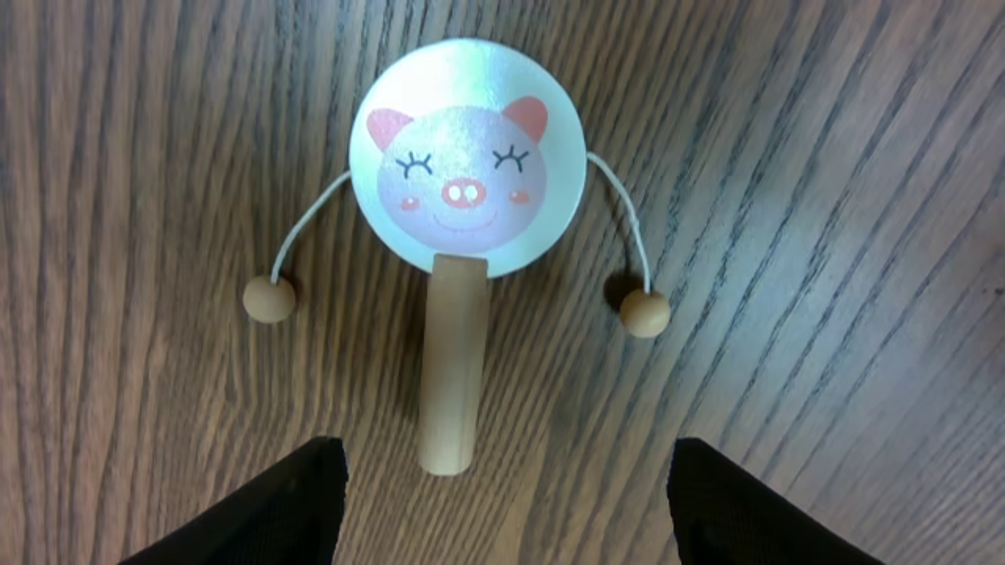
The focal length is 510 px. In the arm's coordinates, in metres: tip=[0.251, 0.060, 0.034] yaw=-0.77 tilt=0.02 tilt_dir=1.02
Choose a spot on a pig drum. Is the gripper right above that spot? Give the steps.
Pig drum: pixel (468, 165)
Where the gripper would land: (499, 344)
Offset right in the image ≈ -0.006 m
Offset up in the image ≈ 0.050 m
Image right, in the arm's axes = (cos(yaw), sin(yaw)) = (cos(-0.77), sin(-0.77)) = (0.718, -0.696)
Image up, in the arm's axes = (-sin(yaw), cos(yaw)) = (0.696, 0.718)
Move = offset right · image right + offset up · image up = -0.006 · (0.718, -0.696) + 0.050 · (0.696, 0.718) = (0.030, 0.040) m
New position = tip + move = (0.251, 0.060) + (0.030, 0.040) = (0.281, 0.100) m
Length of the move = √(0.030² + 0.040²) = 0.050 m
Lined up (within 0.02 m)? 0.050 ≥ 0.02, so no
